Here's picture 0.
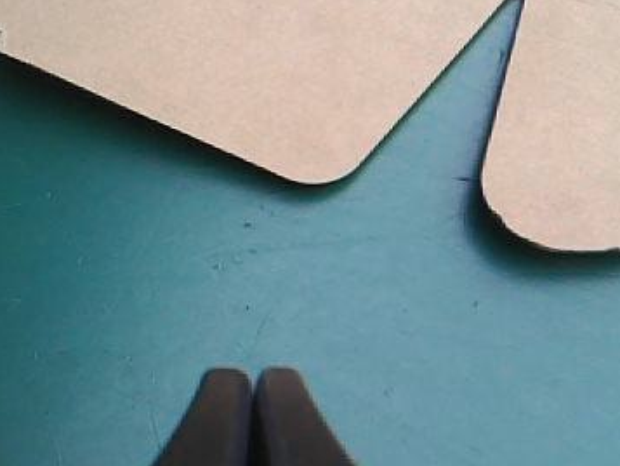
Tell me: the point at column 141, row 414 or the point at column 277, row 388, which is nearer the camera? The point at column 277, row 388
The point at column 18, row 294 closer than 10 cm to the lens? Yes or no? No
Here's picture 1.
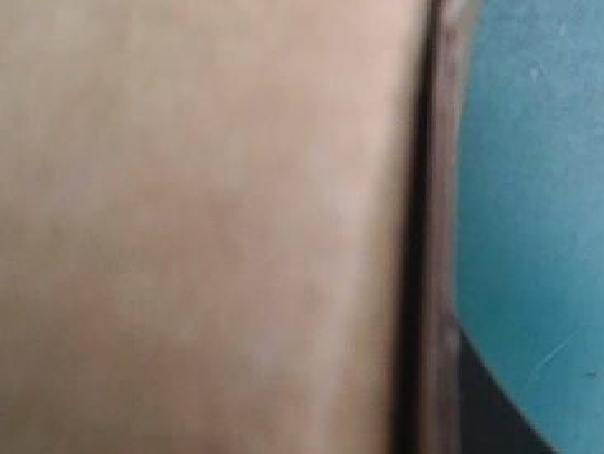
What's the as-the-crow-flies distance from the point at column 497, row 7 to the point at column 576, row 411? ~12.8 cm
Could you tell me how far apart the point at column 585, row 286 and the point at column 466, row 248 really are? ~3.8 cm
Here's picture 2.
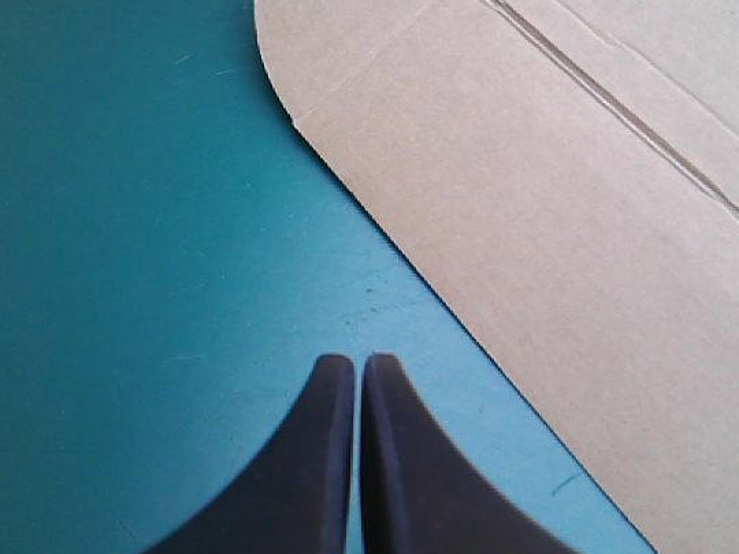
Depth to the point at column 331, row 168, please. ~28.1 cm
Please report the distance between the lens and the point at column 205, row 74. ~30.7 cm
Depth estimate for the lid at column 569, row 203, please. ~27.6 cm
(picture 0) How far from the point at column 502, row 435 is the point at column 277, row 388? ~13.6 cm
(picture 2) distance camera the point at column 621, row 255 ~26.7 cm
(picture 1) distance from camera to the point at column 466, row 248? ~25.4 cm
